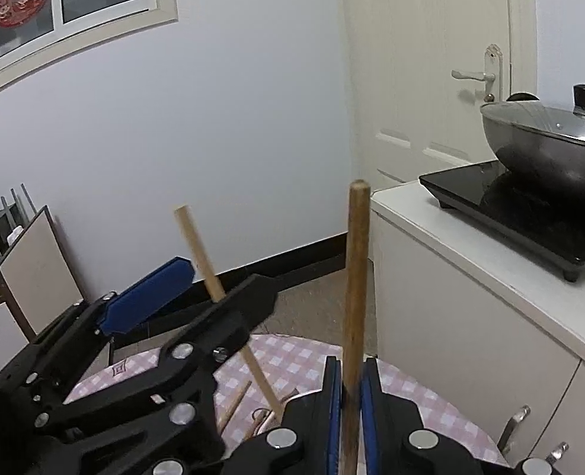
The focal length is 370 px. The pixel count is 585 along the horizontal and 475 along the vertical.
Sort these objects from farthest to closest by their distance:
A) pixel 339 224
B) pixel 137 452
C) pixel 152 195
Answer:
pixel 339 224 → pixel 152 195 → pixel 137 452

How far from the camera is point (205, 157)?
1.506 m

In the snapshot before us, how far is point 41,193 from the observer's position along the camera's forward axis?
4.264ft

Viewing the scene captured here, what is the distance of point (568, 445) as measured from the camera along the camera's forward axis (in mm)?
256

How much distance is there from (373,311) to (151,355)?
3.909 ft

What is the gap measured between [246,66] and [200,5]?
34.4 cm

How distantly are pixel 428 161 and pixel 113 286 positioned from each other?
4.742ft

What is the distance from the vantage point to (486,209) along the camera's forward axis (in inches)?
15.44

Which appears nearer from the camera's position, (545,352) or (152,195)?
(545,352)

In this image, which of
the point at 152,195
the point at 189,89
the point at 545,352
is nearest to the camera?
the point at 545,352

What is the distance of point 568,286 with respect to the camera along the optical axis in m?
0.301

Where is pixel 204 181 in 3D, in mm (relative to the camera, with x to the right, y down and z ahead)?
(-383, -244, 1543)

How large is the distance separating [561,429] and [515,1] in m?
0.866

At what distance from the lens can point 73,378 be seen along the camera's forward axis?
13.6cm

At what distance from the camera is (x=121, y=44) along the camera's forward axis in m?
1.204

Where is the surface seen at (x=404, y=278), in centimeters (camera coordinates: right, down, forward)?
(16.7, 6.0, 52.8)

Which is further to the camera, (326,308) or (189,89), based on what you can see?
(326,308)

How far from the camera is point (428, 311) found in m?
0.480

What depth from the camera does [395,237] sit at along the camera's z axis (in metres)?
0.526

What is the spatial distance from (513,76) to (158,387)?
36.61 inches

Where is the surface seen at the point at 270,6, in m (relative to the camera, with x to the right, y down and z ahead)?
(-0.127, -0.967, 1.317)

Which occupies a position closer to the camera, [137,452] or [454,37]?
[137,452]

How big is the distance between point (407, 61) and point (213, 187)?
935 mm
